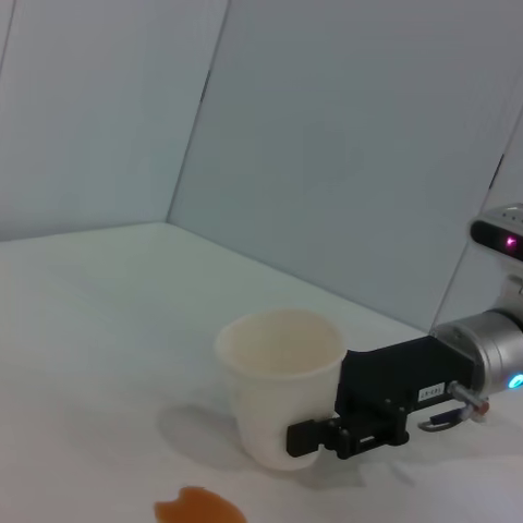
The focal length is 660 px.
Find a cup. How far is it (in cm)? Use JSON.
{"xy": [278, 376], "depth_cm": 37.7}
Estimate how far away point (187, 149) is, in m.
0.955
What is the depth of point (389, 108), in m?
0.830
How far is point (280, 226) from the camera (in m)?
0.912
